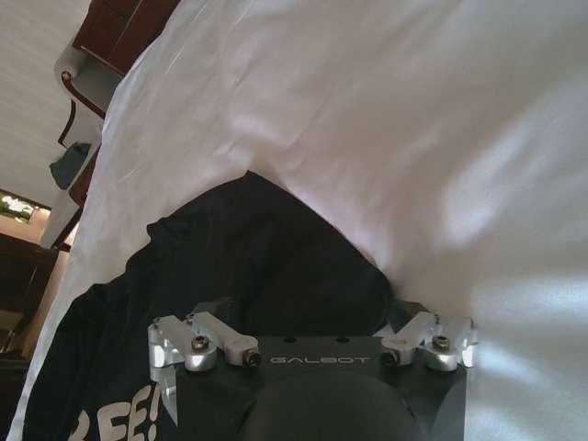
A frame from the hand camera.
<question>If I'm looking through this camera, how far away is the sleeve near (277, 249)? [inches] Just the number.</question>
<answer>10.6</answer>
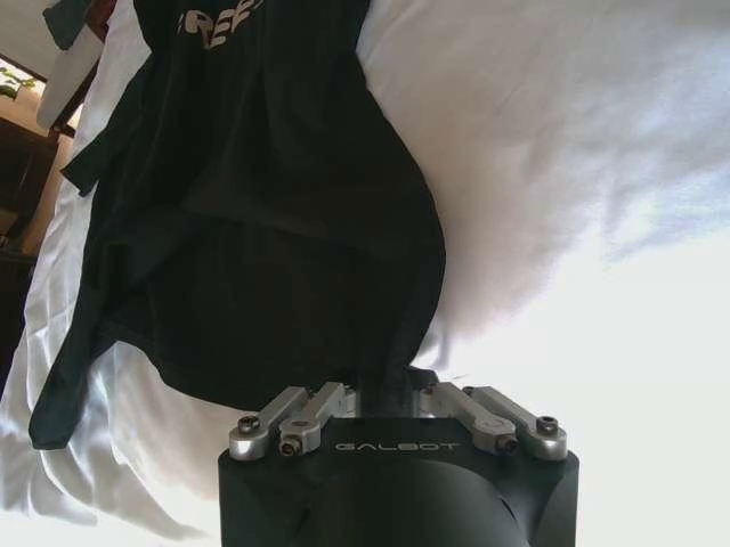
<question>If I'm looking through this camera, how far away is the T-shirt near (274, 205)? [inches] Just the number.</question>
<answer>10.7</answer>
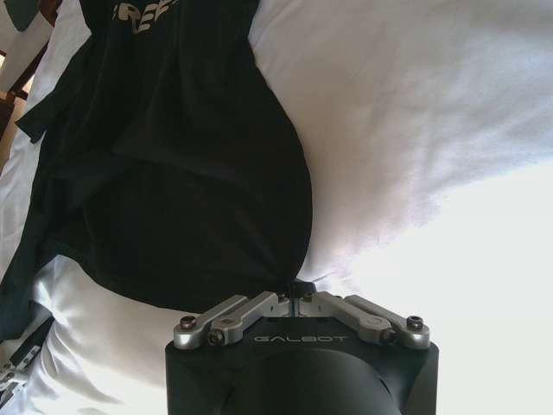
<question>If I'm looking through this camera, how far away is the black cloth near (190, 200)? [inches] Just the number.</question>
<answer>10.5</answer>
